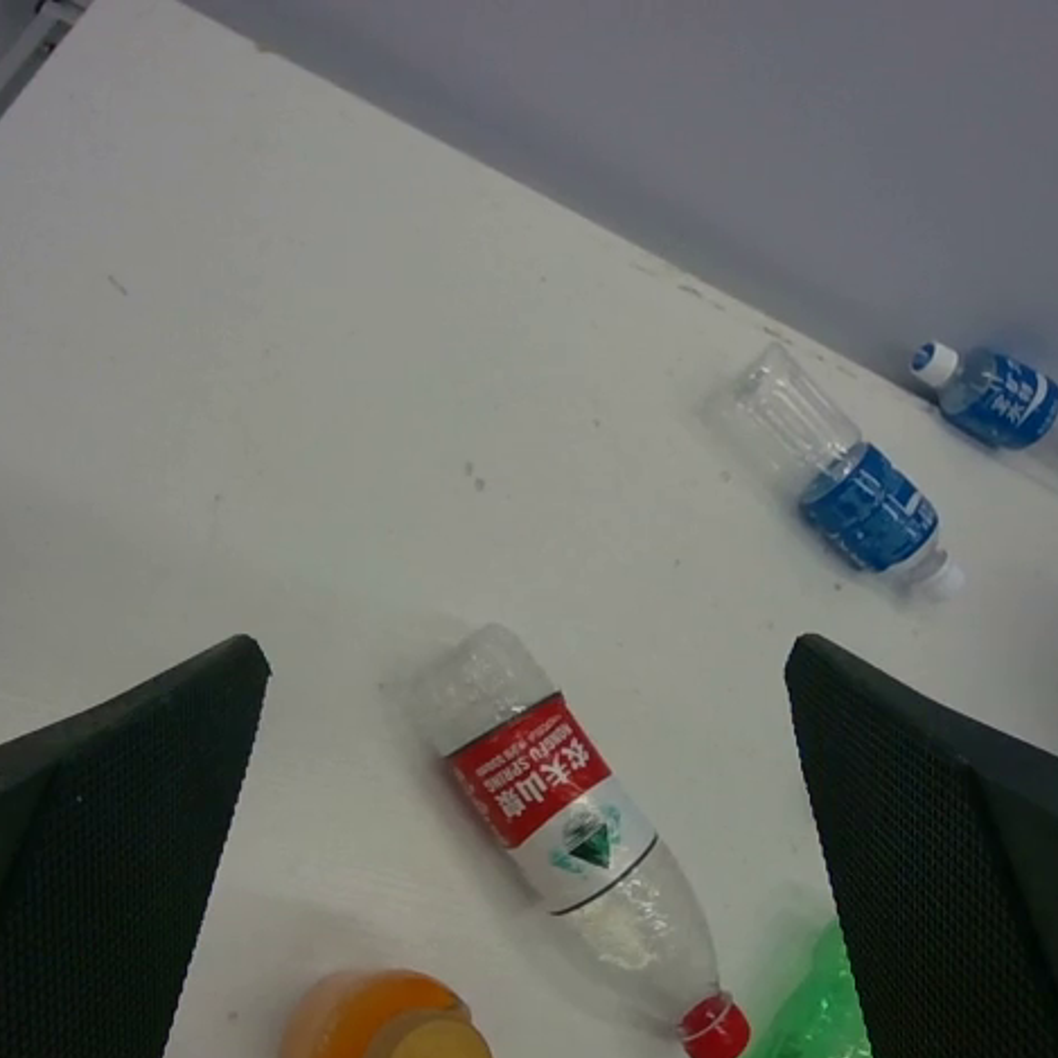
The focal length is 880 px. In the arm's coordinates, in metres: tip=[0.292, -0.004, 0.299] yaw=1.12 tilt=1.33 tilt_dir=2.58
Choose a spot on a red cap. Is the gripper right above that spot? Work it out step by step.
Red cap: pixel (716, 1027)
Where the gripper would land: (259, 877)
Gap right in the image ≈ 0.206 m
Gap up in the image ≈ -0.060 m
Image right, in the arm's axes = (cos(yaw), sin(yaw)) = (cos(1.12), sin(1.12)) = (0.436, 0.900)
Image up, in the arm's axes = (-sin(yaw), cos(yaw)) = (-0.900, 0.436)
Move = gap right · image right + gap up · image up = 0.206 · (0.436, 0.900) + (-0.060) · (-0.900, 0.436) = (0.144, 0.159) m
Goal = tip + move = (0.292, -0.004) + (0.144, 0.159) = (0.436, 0.155) m
Distance to move = √(0.144² + 0.159²) = 0.215 m
Lined up (within 0.02 m)? 0.215 ≥ 0.02, so no
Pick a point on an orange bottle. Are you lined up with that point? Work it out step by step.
Orange bottle: pixel (364, 1025)
Where the gripper would land: (259, 877)
Gap right in the image ≈ 0.033 m
Gap up in the image ≈ -0.056 m
Image right, in the arm's axes = (cos(yaw), sin(yaw)) = (cos(1.12), sin(1.12)) = (0.436, 0.900)
Image up, in the arm's axes = (-sin(yaw), cos(yaw)) = (-0.900, 0.436)
Move = gap right · image right + gap up · image up = 0.033 · (0.436, 0.900) + (-0.056) · (-0.900, 0.436) = (0.065, 0.005) m
Goal = tip + move = (0.292, -0.004) + (0.065, 0.005) = (0.357, 0.001) m
Distance to move = √(0.065² + 0.005²) = 0.065 m
Lined up (within 0.02 m)? 0.065 ≥ 0.02, so no
